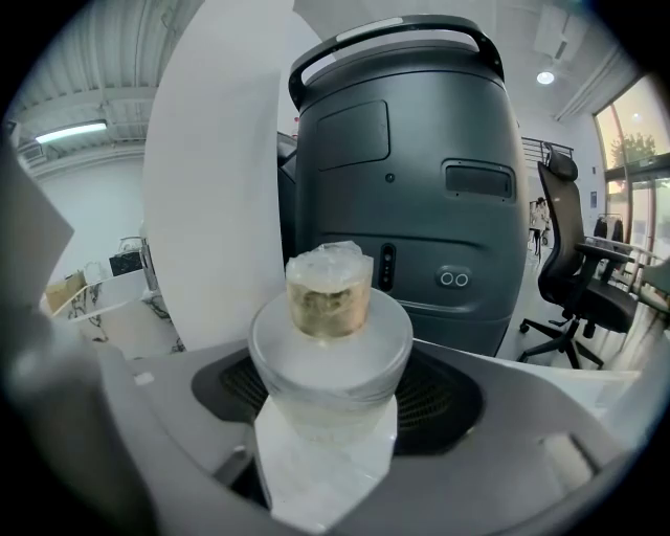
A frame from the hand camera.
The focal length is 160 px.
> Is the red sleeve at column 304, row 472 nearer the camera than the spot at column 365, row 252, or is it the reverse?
Not visible.
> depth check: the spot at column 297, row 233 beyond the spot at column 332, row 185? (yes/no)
Yes.
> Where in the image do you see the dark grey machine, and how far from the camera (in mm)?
column 419, row 179, 217mm
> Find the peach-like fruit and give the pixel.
Not found.
